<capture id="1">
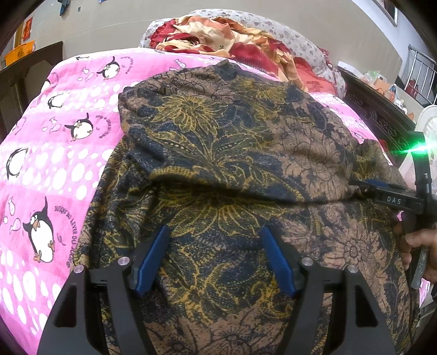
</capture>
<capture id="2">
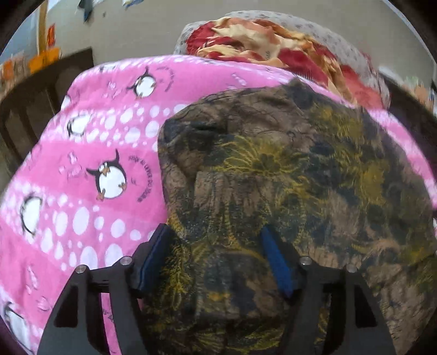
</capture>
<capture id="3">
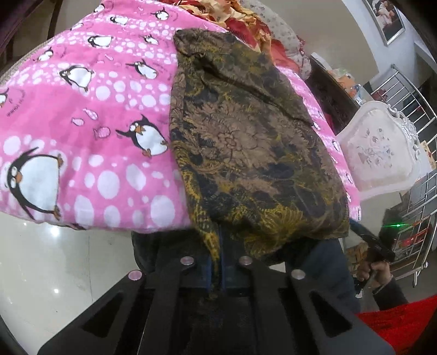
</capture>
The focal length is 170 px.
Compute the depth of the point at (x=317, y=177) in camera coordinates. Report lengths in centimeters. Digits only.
28.9
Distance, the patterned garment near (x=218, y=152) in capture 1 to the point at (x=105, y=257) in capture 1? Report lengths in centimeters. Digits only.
12.6
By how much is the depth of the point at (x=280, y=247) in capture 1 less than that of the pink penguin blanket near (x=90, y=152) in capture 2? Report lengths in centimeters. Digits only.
6.3
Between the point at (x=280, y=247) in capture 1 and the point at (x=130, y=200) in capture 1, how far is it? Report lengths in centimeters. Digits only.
10.4
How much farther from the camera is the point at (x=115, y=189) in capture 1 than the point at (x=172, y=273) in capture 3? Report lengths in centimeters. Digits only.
3.8
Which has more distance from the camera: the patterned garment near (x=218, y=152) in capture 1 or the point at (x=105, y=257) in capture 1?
patterned garment near (x=218, y=152) in capture 1
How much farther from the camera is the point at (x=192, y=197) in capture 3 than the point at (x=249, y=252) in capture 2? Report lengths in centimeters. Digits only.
2.7
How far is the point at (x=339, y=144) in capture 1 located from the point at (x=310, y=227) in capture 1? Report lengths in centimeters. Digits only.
19.3
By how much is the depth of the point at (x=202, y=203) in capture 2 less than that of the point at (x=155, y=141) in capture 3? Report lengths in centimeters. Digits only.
3.6
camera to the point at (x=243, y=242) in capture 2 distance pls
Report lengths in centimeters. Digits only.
10.2
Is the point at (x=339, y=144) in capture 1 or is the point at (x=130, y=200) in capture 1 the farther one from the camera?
point at (x=339, y=144) in capture 1
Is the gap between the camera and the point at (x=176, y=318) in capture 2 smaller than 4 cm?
no
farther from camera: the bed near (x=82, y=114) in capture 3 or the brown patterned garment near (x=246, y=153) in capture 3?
brown patterned garment
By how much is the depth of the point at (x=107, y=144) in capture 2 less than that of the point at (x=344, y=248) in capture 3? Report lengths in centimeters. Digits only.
133.3
